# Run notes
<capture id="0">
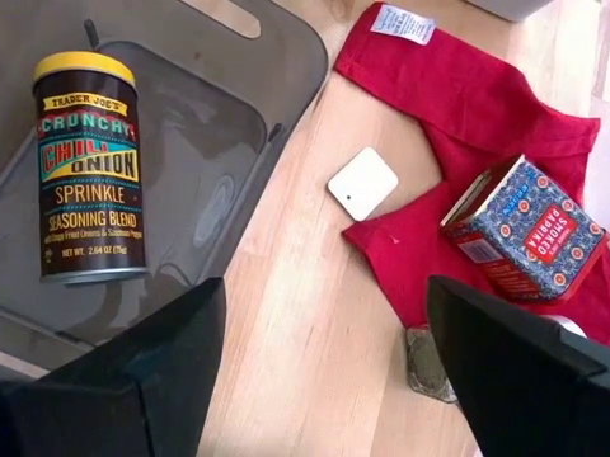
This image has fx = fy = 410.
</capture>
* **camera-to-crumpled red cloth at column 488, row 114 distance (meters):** 0.317
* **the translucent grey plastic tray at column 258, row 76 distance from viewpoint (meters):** 0.286
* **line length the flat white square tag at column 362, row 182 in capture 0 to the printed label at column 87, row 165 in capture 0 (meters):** 0.178
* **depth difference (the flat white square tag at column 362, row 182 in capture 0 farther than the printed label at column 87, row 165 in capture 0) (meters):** 0.108
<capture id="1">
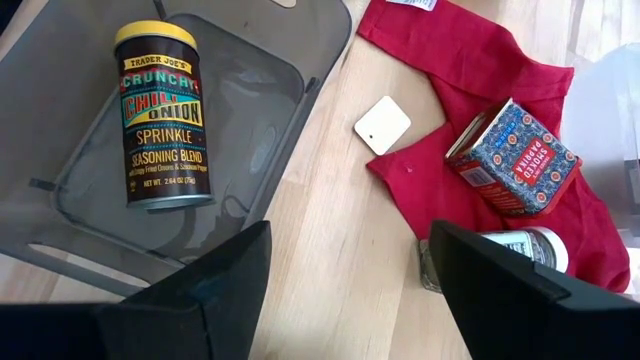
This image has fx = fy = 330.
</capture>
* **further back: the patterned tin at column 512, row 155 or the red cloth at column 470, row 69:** red cloth
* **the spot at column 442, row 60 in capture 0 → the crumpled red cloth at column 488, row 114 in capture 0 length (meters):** 0.054
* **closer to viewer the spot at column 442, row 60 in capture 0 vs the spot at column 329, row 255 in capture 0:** spot at column 329, row 255 in capture 0
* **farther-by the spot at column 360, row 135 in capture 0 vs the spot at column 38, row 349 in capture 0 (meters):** 0.093
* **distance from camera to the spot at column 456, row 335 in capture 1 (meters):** 0.269
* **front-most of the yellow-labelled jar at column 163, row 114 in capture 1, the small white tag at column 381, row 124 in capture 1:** yellow-labelled jar
